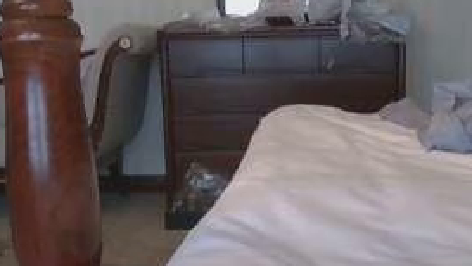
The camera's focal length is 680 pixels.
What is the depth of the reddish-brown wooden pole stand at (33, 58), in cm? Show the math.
True size ≈ 7.8 cm
Edge pixels: (2, 62), (79, 54)
Size in pixels = √((79 − 2)² + (62 − 54)²) = 77 px
Distance = focal length × true size ÷ size in pixels = 680 × 7.8 ÷ 77 = 68.9 cm
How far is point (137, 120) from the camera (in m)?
3.635
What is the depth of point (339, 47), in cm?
318.9
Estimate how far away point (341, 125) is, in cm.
151.3
